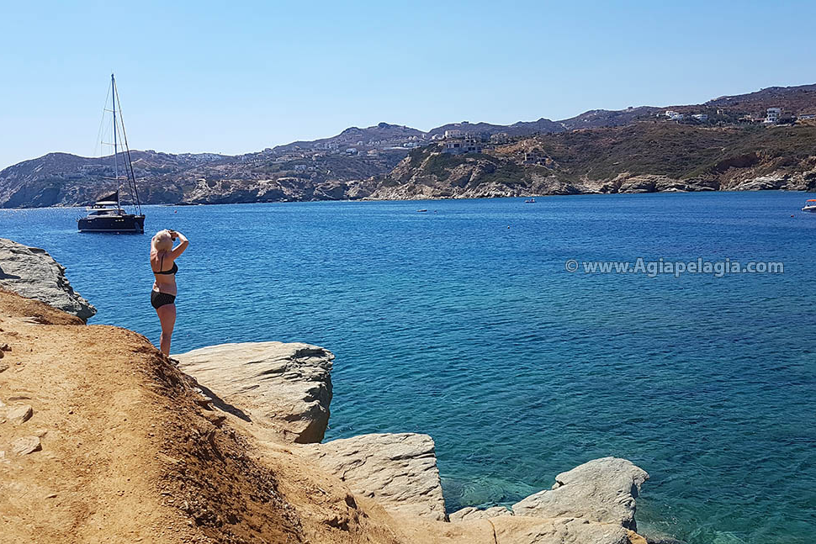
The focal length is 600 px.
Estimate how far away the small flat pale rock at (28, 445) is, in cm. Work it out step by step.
Edges: (11, 449), (41, 443)
Actual size ≈ 28.3 cm
Size in the image = √((41 − 11)² + (449 − 443)²) = 31 px
Depth = focal length × actual size ÷ size in the image = 600 × 28.3 ÷ 31 = 547.7 cm
